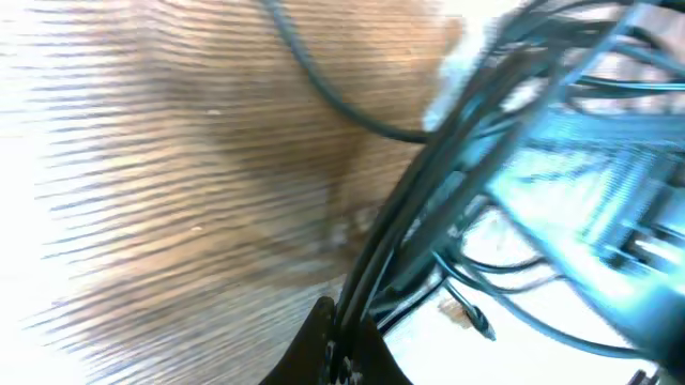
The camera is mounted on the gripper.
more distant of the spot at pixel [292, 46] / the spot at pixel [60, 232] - the spot at pixel [292, 46]
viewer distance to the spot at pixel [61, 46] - 75mm
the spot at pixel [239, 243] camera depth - 106mm
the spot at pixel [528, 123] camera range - 103mm
